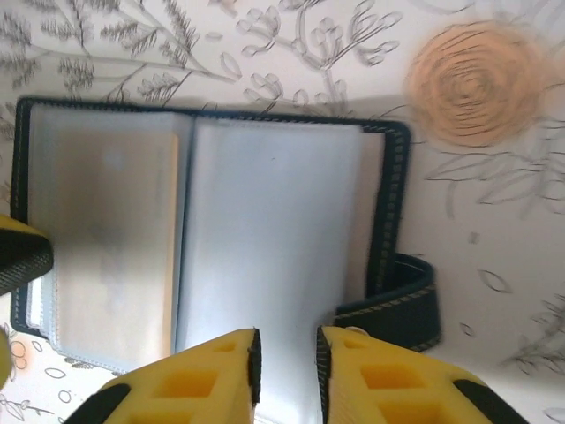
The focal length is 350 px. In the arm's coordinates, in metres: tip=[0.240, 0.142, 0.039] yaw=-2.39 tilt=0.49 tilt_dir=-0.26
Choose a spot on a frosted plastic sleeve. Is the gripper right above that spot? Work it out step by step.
Frosted plastic sleeve: at (274, 230)
Going straight down, the gripper lands at: (299, 328)
Offset right in the image ≈ -0.009 m
Offset up in the image ≈ 0.030 m
Image right, in the arm's axes = (cos(yaw), sin(yaw)) = (cos(-2.39), sin(-2.39)) = (-0.731, -0.683)
Image up, in the arm's axes = (-sin(yaw), cos(yaw)) = (0.683, -0.731)
Move = offset right × image right + offset up × image up = -0.009 × (-0.731, -0.683) + 0.030 × (0.683, -0.731) = (0.027, -0.016) m
Goal = tip + move = (0.240, 0.142) + (0.027, -0.016) = (0.267, 0.126) m
Distance to move = √(0.027² + (-0.016)²) = 0.031 m
Lined up (within 0.02 m)? 0.031 ≥ 0.02, so no
